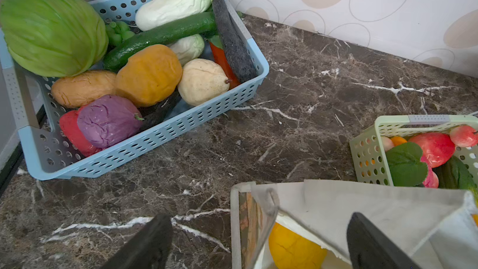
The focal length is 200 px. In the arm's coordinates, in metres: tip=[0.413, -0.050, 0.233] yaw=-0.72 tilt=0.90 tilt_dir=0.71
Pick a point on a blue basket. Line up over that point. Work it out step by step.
Blue basket: pixel (54, 160)
Spot straight below the gripper: (230, 215)
Offset right in the image ≈ -0.205 m
Offset up in the image ≈ 0.055 m
Image right, in the arm's axes = (cos(yaw), sin(yaw)) = (cos(-0.72), sin(-0.72)) = (0.752, -0.659)
Image up, in the arm's axes = (-sin(yaw), cos(yaw)) = (0.659, 0.752)
Move = offset right × image right + offset up × image up = -0.205 × (0.752, -0.659) + 0.055 × (0.659, 0.752) = (-0.118, 0.176) m
New position = tip + move = (0.413, -0.050) + (-0.118, 0.176) = (0.295, 0.126) m
Length of the move = √((-0.118)² + 0.176²) = 0.212 m
Lined up before the move (within 0.02 m)? 0.212 ≥ 0.02, so no
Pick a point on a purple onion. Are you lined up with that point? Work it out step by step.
Purple onion: pixel (109, 122)
Spot straight below the gripper: (230, 215)
Offset right in the image ≈ -0.138 m
Offset up in the image ≈ 0.086 m
Image right, in the arm's axes = (cos(yaw), sin(yaw)) = (cos(-0.72), sin(-0.72)) = (0.752, -0.659)
Image up, in the arm's axes = (-sin(yaw), cos(yaw)) = (0.659, 0.752)
Move = offset right × image right + offset up × image up = -0.138 × (0.752, -0.659) + 0.086 × (0.659, 0.752) = (-0.047, 0.156) m
New position = tip + move = (0.413, -0.050) + (-0.047, 0.156) = (0.366, 0.106) m
Length of the move = √((-0.047)² + 0.156²) = 0.163 m
Lined up (within 0.02 m)? 0.163 ≥ 0.02, so no
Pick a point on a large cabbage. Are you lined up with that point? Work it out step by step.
Large cabbage: pixel (54, 30)
Spot straight below the gripper: (230, 215)
Offset right in the image ≈ -0.206 m
Offset up in the image ≈ 0.173 m
Image right, in the arm's axes = (cos(yaw), sin(yaw)) = (cos(-0.72), sin(-0.72)) = (0.752, -0.659)
Image up, in the arm's axes = (-sin(yaw), cos(yaw)) = (0.659, 0.752)
Move = offset right × image right + offset up × image up = -0.206 × (0.752, -0.659) + 0.173 × (0.659, 0.752) = (-0.041, 0.266) m
New position = tip + move = (0.413, -0.050) + (-0.041, 0.266) = (0.372, 0.216) m
Length of the move = √((-0.041)² + 0.266²) = 0.269 m
Lined up (within 0.02 m)? 0.269 ≥ 0.02, so no
